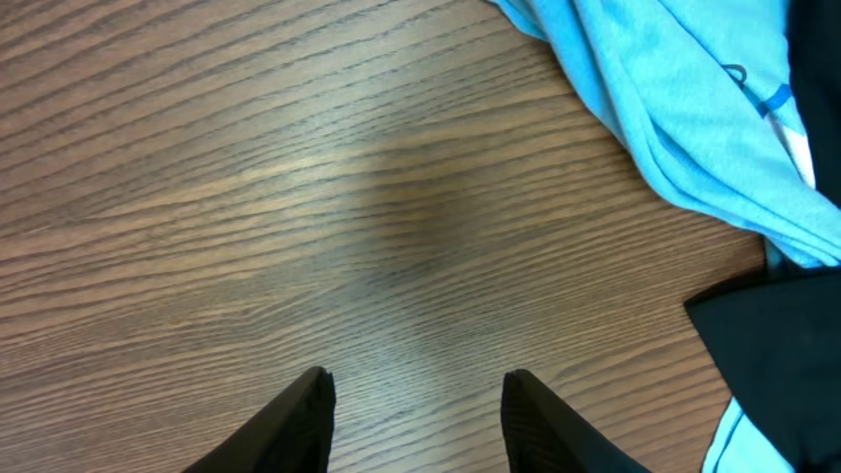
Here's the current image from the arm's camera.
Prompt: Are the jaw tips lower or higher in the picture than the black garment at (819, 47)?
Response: Lower.

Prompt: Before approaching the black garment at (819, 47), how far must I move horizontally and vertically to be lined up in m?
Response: Right: 0.193 m / up: 0.068 m.

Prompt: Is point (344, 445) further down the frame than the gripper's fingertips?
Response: Yes.

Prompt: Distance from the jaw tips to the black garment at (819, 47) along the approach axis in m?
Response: 0.153 m.

